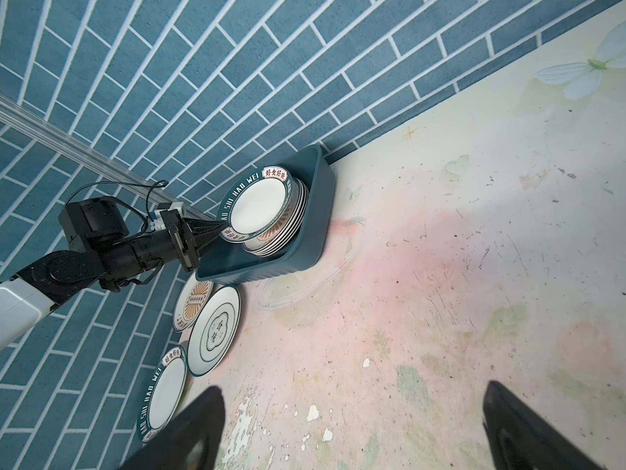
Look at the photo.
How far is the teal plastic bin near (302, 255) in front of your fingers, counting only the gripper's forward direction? 33.0 centimetres in the pointing direction.
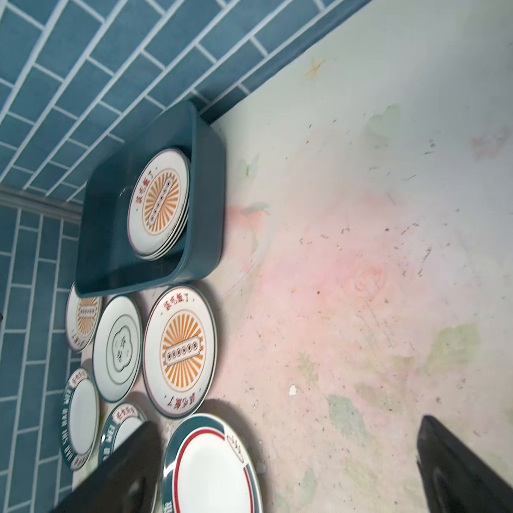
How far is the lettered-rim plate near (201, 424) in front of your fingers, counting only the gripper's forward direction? 19.6 centimetres in the pointing direction.
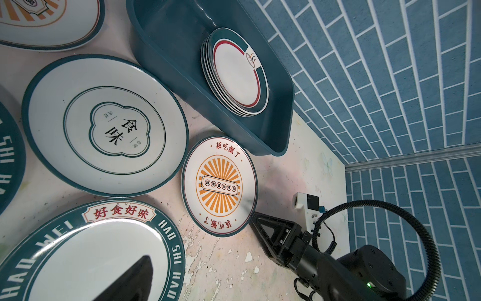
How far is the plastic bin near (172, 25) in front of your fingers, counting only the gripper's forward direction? 33.6 centimetres in the pointing direction.
